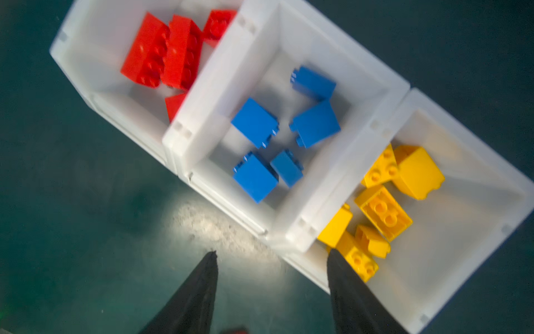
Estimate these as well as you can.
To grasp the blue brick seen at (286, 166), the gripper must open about three centimetres.
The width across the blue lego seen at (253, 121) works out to four centimetres.
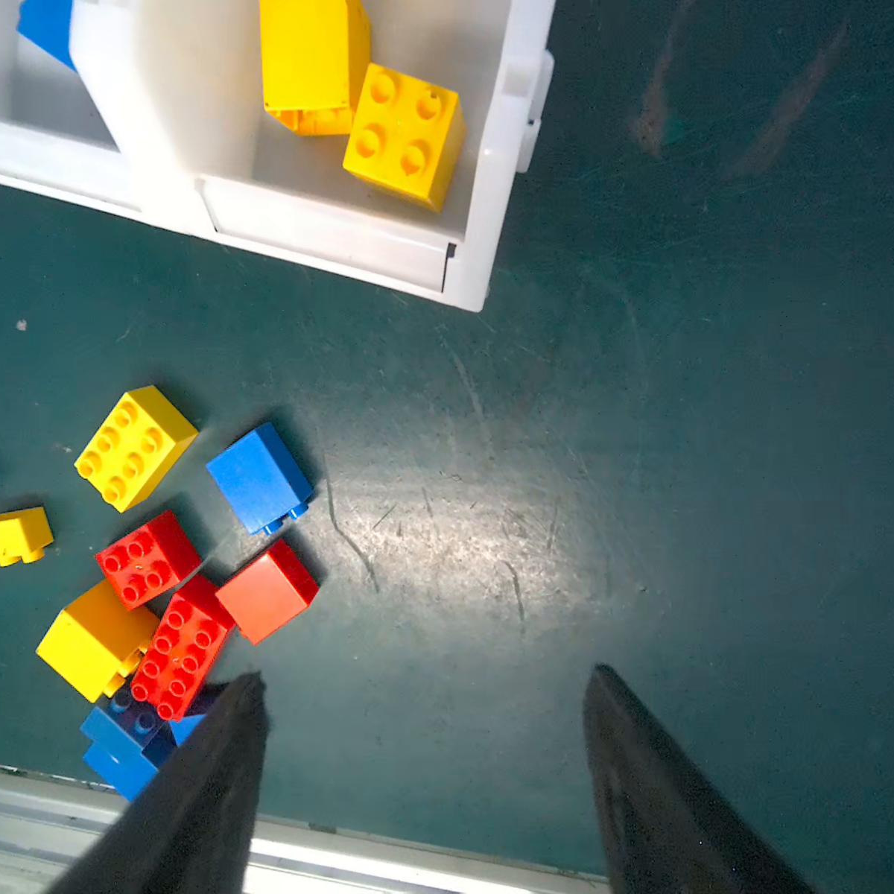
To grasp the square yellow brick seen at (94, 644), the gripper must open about four centimetres.
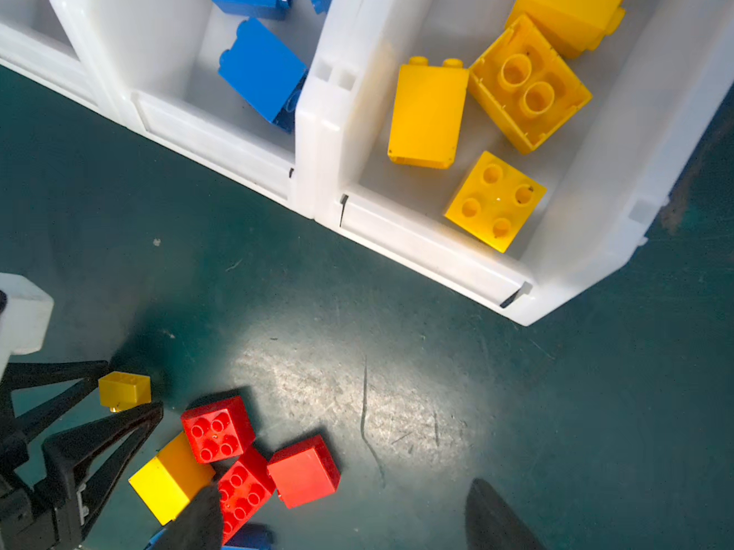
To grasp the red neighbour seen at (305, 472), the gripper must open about four centimetres.
